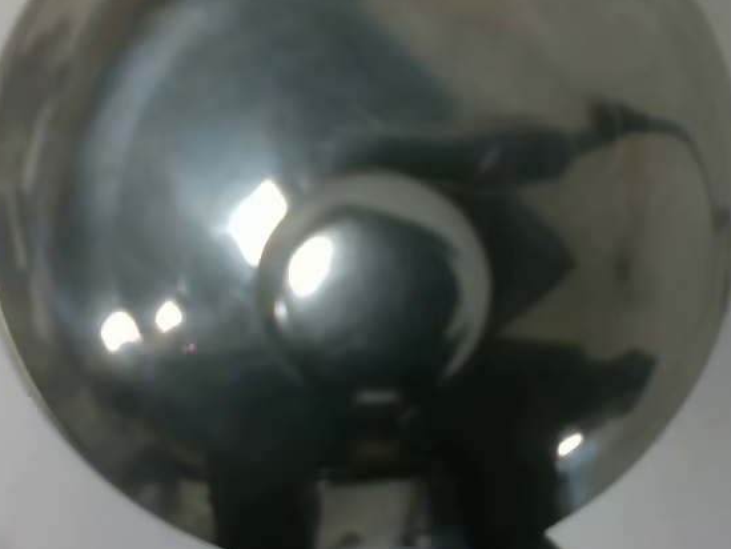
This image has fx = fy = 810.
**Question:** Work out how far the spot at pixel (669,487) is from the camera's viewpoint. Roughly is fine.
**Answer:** 31 cm

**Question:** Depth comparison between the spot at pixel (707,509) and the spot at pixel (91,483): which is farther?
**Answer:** The spot at pixel (707,509)

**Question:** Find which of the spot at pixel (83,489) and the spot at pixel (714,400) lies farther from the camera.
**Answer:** The spot at pixel (714,400)

